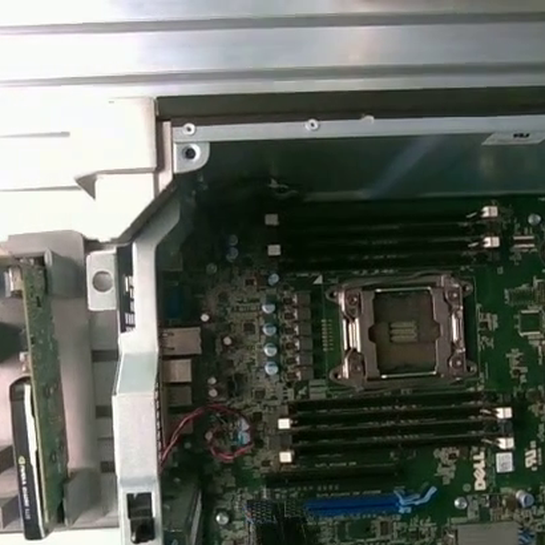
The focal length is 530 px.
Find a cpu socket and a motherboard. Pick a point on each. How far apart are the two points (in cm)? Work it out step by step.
Cpu socket: at (402, 325), depth ≈ 35.9 cm
Motherboard: at (356, 348), depth ≈ 35.3 cm
Difference across the image ≈ 3.6 cm
Depth difference = 35.9 − 35.3 = 0.6 cm
Total distance = √(difference across the image² + depth difference²) = √(3.6² + 0.6²) = 3.6 cm
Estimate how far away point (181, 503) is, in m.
0.289
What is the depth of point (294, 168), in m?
0.284
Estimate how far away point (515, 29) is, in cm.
38.3
